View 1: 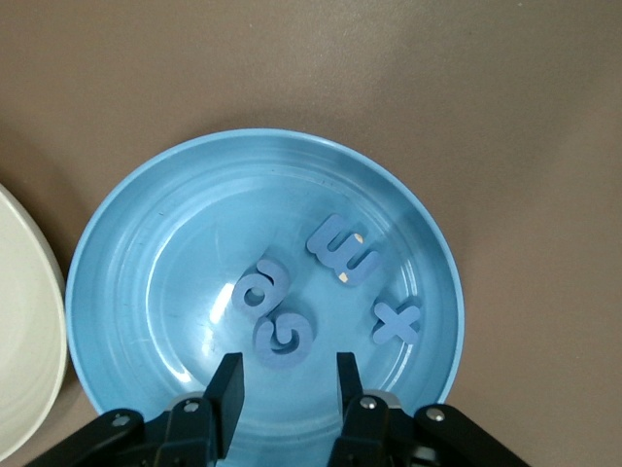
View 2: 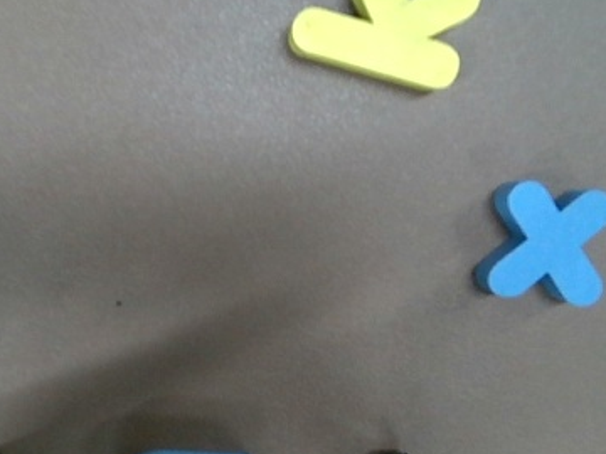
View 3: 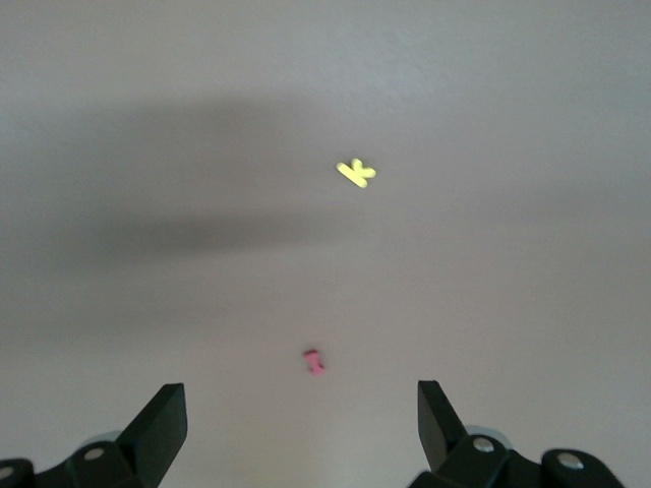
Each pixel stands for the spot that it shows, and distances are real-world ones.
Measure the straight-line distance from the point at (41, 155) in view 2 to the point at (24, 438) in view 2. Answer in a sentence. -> The point at (24, 438) in view 2 lies at a distance from the point at (41, 155) in view 2 of about 6.1 centimetres.
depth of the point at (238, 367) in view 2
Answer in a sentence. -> The photo places the point at (238, 367) in view 2 at a depth of 13.9 centimetres.
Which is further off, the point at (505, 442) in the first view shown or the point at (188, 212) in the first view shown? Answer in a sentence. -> Looking at the point at (505, 442) in the first view shown and the point at (188, 212) in the first view shown, the one further back is the point at (505, 442) in the first view shown.
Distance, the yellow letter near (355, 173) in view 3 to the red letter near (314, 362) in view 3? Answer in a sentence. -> Going straight from the yellow letter near (355, 173) in view 3 to the red letter near (314, 362) in view 3 covers 23.2 centimetres.
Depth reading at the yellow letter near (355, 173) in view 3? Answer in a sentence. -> The yellow letter near (355, 173) in view 3 is at a depth of 39.6 centimetres.
